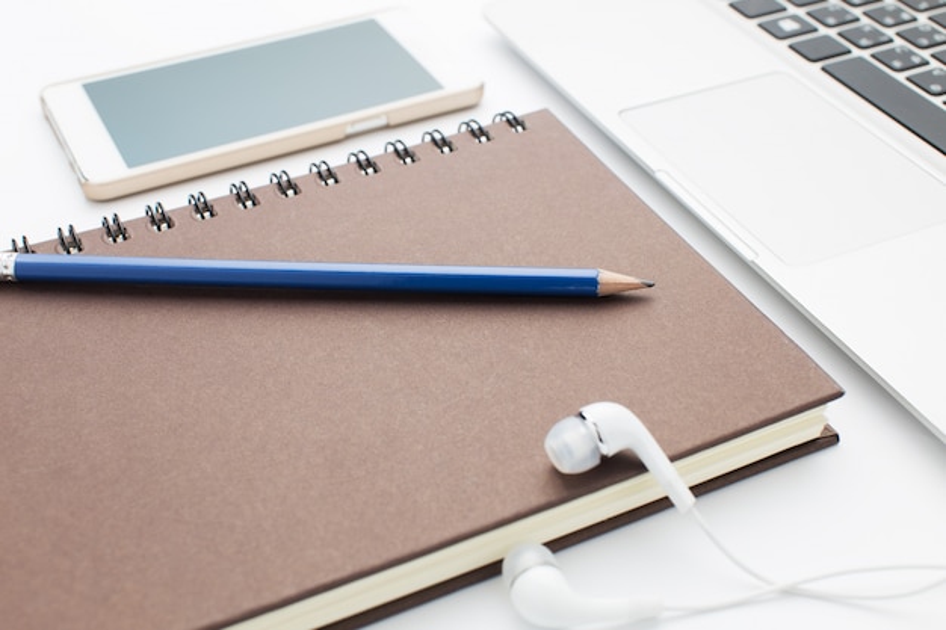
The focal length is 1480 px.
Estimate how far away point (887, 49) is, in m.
0.425
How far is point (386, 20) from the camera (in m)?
0.446
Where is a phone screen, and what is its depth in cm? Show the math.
Location: (256, 89)
Opposite edges: (102, 120), (413, 59)
Size in pixels = √((413 - 102)² + (120 - 59)²) = 317 px
True size ≈ 8.9 cm
Depth = focal length · true size / size in pixels = 1480 · 8.9 / 317 = 41.6 cm
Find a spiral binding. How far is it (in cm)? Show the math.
Location: (280, 185)
Opposite edges: (17, 253), (520, 121)
Size in pixels = √((520 - 17)² + (253 - 121)²) = 520 px
True size ≈ 13.1 cm
Depth = focal length · true size / size in pixels = 1480 · 13.1 / 520 = 37.3 cm
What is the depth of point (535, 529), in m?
0.310
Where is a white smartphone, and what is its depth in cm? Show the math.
Location: (253, 100)
Opposite edges: (59, 139), (461, 61)
Size in pixels = √((461 - 59)² + (139 - 61)²) = 409 px
True size ≈ 11.5 cm
Depth = focal length · true size / size in pixels = 1480 · 11.5 / 409 = 41.6 cm
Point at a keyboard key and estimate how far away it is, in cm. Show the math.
Location: (819, 49)
Opposite edges: (789, 47), (850, 49)
Size in pixels = √((850 - 789)² + (49 - 47)²) = 61 px
True size ≈ 1.8 cm
Depth = focal length · true size / size in pixels = 1480 · 1.8 / 61 = 43.7 cm
